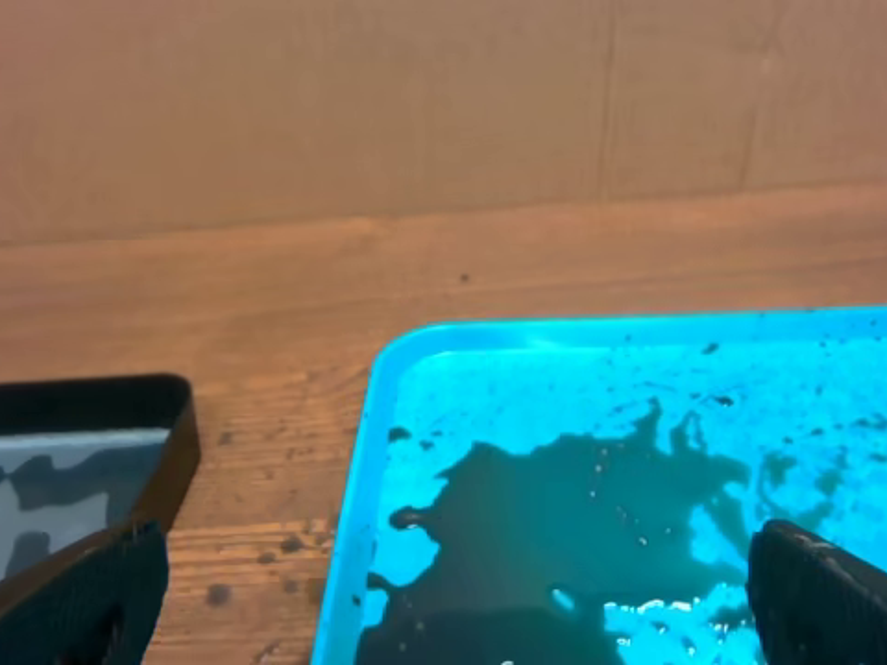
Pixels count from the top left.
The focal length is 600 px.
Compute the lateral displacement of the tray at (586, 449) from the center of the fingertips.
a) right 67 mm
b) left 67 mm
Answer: a
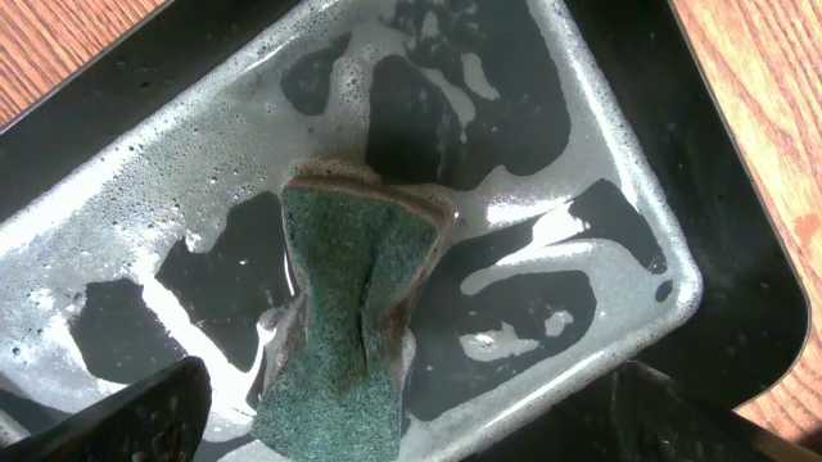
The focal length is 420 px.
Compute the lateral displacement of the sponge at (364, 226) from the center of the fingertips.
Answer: Left 13 mm
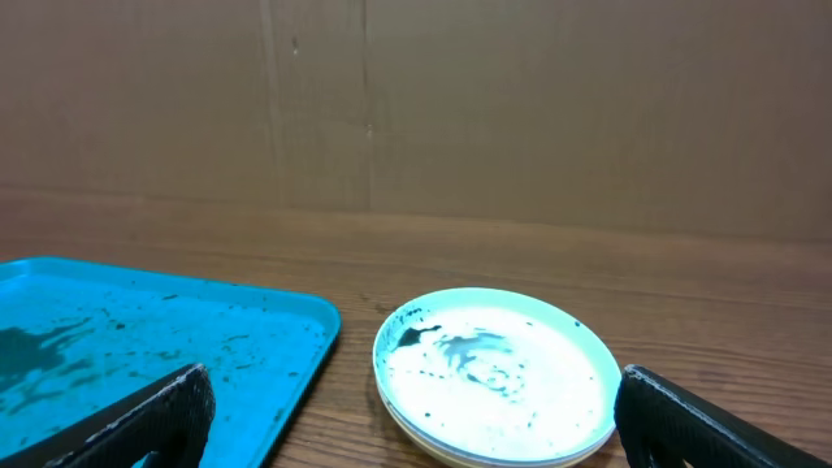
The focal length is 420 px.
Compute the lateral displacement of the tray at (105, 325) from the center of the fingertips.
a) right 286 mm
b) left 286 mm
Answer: b
